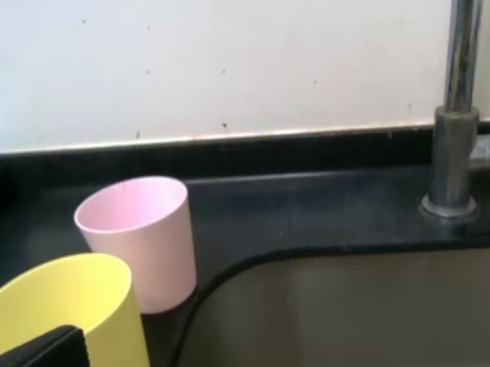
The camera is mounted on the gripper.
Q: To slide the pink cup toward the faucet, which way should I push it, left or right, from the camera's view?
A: right
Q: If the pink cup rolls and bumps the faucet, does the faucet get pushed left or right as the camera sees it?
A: right
